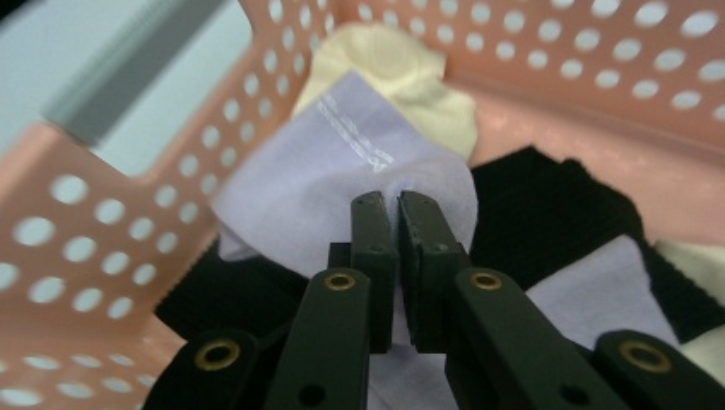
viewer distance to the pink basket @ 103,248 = 5 inches.
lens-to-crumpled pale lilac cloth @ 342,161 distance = 6 inches.
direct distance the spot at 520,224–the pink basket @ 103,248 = 6 inches.
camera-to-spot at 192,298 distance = 6 inches.
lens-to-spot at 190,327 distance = 6 inches.
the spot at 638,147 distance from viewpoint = 6 inches.
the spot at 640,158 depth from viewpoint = 6 inches.
